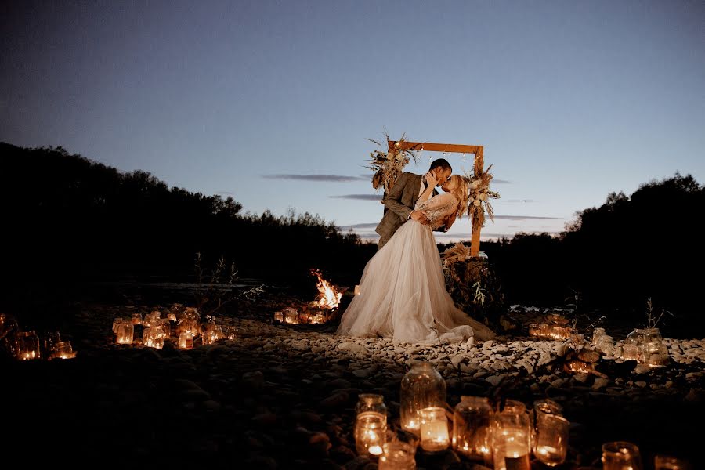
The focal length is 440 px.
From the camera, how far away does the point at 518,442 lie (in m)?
2.29

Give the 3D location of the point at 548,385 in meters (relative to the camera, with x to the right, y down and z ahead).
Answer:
(1.65, 1.27, 3.72)

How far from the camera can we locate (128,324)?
520 centimetres

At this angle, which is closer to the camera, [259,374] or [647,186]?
[259,374]

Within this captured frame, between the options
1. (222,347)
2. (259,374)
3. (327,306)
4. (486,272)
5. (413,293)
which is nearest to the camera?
(259,374)

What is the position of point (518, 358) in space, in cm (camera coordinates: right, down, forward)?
(187, 139, 496)

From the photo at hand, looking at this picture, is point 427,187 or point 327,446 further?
point 427,187

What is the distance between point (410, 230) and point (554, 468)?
173 inches

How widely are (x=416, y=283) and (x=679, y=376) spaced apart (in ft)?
10.3

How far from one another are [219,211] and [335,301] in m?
25.3

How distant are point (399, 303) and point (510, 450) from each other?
3988mm

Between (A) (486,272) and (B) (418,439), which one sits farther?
(A) (486,272)

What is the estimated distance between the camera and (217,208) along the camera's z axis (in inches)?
1283

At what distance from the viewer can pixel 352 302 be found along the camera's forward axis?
685 centimetres

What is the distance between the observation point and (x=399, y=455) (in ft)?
6.92

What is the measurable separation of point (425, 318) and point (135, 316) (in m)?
3.90

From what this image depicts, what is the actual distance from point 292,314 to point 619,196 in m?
26.1

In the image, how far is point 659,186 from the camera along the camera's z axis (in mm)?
23297

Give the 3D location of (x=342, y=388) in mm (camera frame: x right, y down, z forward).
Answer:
(-79, 1241, 3582)

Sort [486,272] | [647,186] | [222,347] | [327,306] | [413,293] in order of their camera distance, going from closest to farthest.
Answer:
[222,347], [413,293], [486,272], [327,306], [647,186]

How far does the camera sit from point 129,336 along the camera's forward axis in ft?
17.0

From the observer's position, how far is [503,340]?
6484 millimetres

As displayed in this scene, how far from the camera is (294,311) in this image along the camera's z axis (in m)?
8.31
